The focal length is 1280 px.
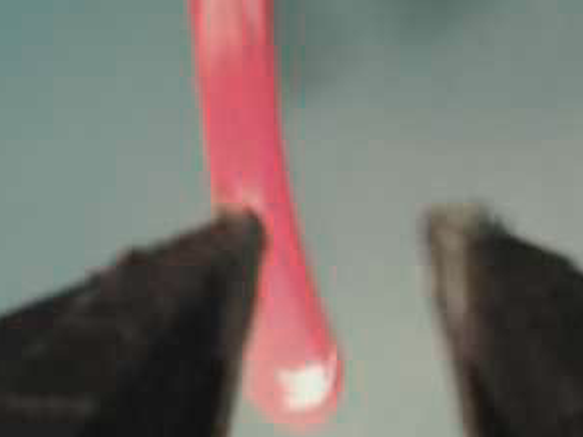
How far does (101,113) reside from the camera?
0.247 meters

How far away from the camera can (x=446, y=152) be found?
23.3 centimetres

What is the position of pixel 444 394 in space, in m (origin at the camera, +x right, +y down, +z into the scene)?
(0.031, 0.036, 0.260)

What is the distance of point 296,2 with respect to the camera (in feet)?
0.738

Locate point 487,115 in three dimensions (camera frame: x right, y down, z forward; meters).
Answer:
(0.035, -0.018, 0.227)

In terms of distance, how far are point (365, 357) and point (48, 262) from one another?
0.068m

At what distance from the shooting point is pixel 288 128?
0.783ft

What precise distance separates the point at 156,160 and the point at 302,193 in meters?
0.029

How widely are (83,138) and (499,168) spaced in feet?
0.264

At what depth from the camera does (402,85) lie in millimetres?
228

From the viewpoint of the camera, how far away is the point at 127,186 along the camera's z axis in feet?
0.833

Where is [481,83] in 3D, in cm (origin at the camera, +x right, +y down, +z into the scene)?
(3.3, -2.4, 22.4)

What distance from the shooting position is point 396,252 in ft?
0.807

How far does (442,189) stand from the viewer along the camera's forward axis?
236 millimetres

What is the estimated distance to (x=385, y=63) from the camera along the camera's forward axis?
22.7 centimetres

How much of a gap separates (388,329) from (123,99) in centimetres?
6.9
